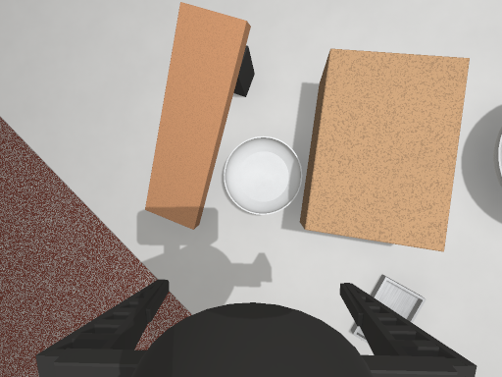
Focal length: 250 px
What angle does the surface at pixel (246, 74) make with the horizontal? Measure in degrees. 90°
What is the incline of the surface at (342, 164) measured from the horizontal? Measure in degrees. 0°
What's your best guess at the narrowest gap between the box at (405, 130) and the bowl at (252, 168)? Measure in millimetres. 6 millimeters
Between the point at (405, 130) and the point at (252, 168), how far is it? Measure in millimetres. 162 millimeters
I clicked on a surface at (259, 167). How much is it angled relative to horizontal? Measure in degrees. 0°
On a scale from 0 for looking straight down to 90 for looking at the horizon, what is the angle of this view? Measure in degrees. 7°
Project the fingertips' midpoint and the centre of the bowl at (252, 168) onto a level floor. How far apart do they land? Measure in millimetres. 71 millimeters
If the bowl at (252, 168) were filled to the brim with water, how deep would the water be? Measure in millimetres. 17 millimeters
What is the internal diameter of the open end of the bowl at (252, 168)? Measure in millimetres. 87 millimeters
